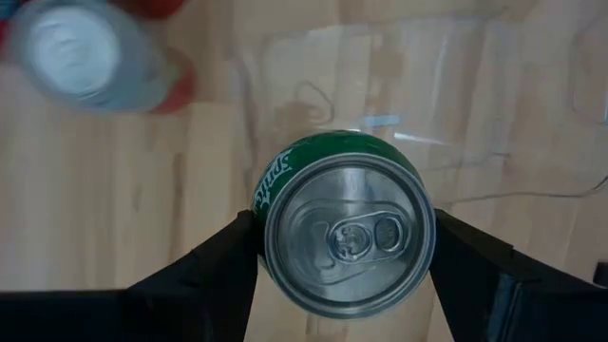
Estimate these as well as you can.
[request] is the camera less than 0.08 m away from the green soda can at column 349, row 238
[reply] no
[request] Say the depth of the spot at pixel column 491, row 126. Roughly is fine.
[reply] 0.31 m
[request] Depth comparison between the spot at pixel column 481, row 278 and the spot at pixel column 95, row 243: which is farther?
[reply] the spot at pixel column 95, row 243
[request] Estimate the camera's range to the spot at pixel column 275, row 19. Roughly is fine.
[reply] 0.28 m
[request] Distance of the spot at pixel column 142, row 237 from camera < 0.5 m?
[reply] yes
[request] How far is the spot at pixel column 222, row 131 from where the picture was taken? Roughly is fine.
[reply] 0.30 m
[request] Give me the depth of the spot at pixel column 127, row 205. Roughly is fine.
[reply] 0.30 m
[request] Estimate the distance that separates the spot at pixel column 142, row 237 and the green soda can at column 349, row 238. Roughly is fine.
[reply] 0.28 m
